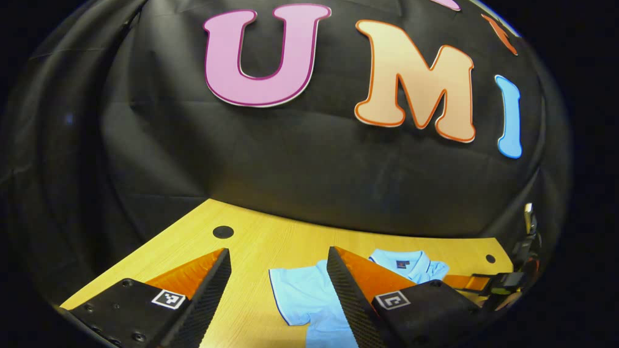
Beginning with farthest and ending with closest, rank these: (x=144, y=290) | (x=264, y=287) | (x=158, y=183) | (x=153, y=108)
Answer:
(x=158, y=183) > (x=153, y=108) > (x=264, y=287) > (x=144, y=290)

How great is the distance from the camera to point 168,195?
1.575 feet

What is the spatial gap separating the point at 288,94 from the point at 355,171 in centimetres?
23.6

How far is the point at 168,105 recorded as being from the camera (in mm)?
380

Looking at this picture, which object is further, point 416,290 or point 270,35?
point 270,35

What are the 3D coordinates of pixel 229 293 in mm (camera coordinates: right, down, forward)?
(-129, 238, 259)

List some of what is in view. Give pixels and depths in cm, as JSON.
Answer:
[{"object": "table", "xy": [251, 304], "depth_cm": 24.7}, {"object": "shirt", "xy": [312, 310], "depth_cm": 25.0}]

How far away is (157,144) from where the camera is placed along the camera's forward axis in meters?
0.419

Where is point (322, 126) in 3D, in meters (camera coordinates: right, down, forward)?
(0.028, -0.109, 0.391)

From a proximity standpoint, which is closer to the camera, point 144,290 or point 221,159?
point 144,290

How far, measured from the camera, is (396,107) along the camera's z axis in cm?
36.1

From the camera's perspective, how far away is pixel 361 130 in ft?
1.272

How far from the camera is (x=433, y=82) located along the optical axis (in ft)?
1.052

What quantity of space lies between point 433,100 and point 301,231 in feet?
1.556

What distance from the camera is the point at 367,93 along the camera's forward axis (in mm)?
358

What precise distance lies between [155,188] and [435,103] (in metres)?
0.798

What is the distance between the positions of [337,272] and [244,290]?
0.252 metres

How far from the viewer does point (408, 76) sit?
328 mm
